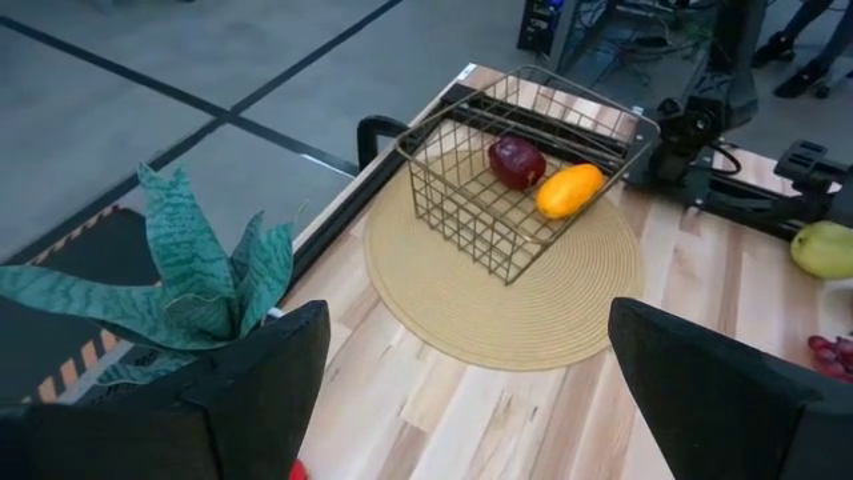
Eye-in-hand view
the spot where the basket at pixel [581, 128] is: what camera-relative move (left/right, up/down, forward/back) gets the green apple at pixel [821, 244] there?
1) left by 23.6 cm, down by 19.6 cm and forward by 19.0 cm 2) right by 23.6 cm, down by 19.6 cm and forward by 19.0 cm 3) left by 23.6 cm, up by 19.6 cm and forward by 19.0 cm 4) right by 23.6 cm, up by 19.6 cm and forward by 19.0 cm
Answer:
3
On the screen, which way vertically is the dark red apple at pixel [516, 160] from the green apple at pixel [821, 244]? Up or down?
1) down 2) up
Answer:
2
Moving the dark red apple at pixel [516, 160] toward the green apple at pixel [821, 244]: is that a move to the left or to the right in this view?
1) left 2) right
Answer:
2
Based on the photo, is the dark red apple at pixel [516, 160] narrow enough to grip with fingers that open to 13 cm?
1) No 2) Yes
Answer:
2
